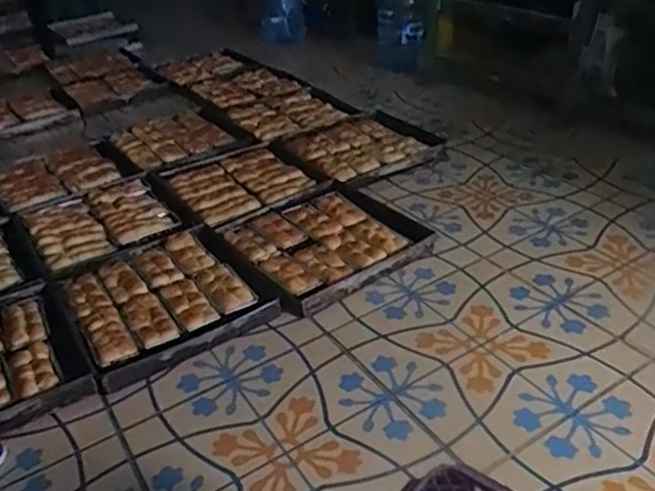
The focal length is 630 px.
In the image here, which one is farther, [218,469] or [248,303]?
[248,303]

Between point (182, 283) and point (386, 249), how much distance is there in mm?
532

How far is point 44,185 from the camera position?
84.15 inches

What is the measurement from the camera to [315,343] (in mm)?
1448

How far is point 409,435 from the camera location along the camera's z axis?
1219mm

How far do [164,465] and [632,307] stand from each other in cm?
111.1

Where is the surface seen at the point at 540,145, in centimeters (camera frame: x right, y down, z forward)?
(74.6, -34.9, 220.1)

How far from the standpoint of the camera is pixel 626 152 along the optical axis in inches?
83.13

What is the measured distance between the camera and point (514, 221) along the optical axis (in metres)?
1.82

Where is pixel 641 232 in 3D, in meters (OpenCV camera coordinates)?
(0.871, -0.036, 1.748)

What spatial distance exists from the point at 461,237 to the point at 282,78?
1.33 m

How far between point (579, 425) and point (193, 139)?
1.65 meters

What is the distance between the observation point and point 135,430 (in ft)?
4.20

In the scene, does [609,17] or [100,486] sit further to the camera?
[609,17]

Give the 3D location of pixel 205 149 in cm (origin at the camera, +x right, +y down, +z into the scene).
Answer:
(-44.3, -34.6, 227.8)

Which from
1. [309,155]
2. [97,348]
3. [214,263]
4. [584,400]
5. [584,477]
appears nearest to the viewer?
[584,477]

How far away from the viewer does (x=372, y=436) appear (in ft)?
4.01

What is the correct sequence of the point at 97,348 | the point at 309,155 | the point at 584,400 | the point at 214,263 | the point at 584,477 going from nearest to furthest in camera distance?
the point at 584,477, the point at 584,400, the point at 97,348, the point at 214,263, the point at 309,155

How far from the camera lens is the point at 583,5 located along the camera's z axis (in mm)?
2225

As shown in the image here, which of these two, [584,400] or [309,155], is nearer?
[584,400]

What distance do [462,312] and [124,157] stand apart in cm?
137.0

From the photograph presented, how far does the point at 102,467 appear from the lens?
121.8cm

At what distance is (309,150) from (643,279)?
3.545 feet
